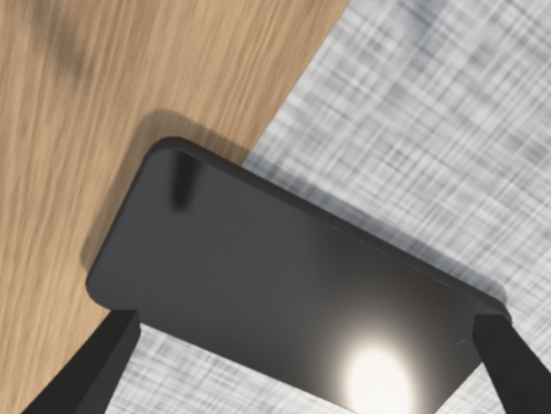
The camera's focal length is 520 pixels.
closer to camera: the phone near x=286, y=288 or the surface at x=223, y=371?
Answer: The phone near x=286, y=288
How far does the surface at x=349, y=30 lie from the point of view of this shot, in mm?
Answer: 155 mm
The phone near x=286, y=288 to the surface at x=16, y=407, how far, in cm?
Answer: 13.3 cm
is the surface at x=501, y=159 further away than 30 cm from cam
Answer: No
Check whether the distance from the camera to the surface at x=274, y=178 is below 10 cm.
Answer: No
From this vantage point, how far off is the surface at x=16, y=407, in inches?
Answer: 8.9 in
